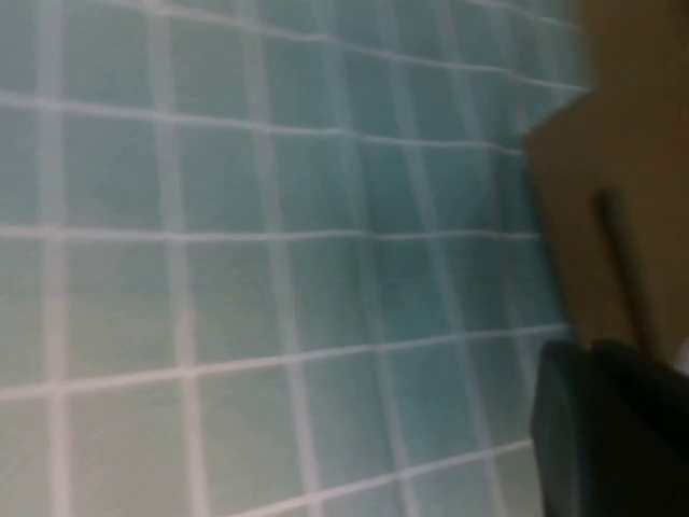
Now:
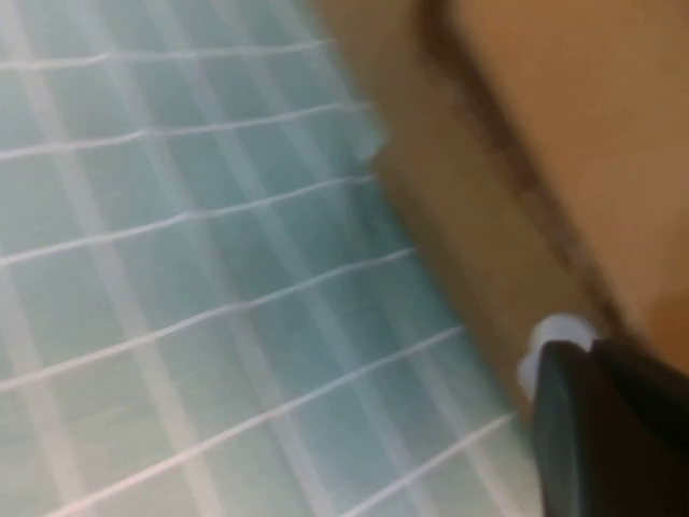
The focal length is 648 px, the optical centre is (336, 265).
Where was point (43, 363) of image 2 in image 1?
[186, 228]
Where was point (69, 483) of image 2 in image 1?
[184, 346]
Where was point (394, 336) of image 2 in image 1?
[502, 314]
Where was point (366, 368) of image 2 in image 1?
[469, 336]
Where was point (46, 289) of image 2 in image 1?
[204, 159]
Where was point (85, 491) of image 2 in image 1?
[196, 359]
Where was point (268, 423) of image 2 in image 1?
[369, 355]
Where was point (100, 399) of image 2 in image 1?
[228, 278]
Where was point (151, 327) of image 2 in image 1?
[286, 228]
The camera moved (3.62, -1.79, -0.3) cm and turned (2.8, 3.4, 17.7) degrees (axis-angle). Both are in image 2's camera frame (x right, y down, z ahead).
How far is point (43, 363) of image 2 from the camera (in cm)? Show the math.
In image 1: (186, 228)
Lens distortion: small
With the camera's turn undone = (186, 228) rotated by (-2.8, -3.4, -17.7) degrees = (146, 313)
Disparity in x = 146 − 43 = 103 px
Pixels from centre = 146 − 336 = -190 px
Depth = (focal length × move right − pixels from centre × move ahead) / disparity = (648 × 3.62 − (-190) × (-0.3)) / 103 = (2345.76 − 57) / 103 = 2288.76 / 103 = 22.2 cm
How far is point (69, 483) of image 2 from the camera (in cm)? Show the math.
In image 1: (184, 346)
Lens distortion: small
With the camera's turn undone = (184, 346) rotated by (-2.8, -3.4, -17.7) degrees = (180, 429)
Disparity in x = 180 − 69 = 111 px
Pixels from centre = 180 − 336 = -156 px
Depth = (focal length × move right − pixels from centre × move ahead) / disparity = (648 × 3.62 − (-156) × (-0.3)) / 111 = (2345.76 − 46.8) / 111 = 2298.96 / 111 = 20.7 cm
